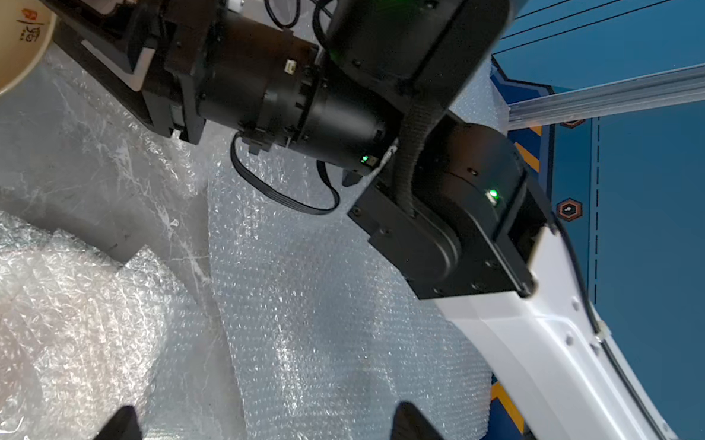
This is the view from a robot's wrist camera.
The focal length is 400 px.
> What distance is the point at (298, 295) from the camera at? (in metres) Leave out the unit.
0.437
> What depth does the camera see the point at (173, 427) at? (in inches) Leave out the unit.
12.7
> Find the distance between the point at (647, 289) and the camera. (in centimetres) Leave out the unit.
80.4
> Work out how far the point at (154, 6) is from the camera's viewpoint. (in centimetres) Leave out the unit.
16.0
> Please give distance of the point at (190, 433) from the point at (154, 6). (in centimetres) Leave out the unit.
32.2
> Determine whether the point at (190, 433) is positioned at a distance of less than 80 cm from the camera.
Yes.
